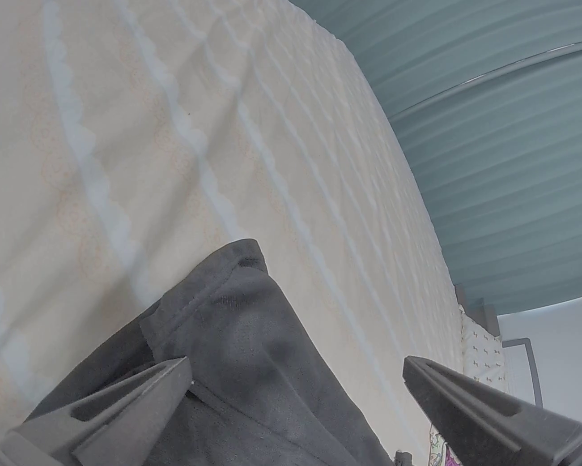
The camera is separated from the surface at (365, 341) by 10.5 in.
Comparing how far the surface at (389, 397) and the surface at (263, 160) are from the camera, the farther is the surface at (389, 397).
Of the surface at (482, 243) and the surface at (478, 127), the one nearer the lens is the surface at (478, 127).
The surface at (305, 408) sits 5.6 in from the camera.
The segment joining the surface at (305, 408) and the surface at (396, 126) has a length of 59.9 in.
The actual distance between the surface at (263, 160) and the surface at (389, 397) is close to 14.1 in.
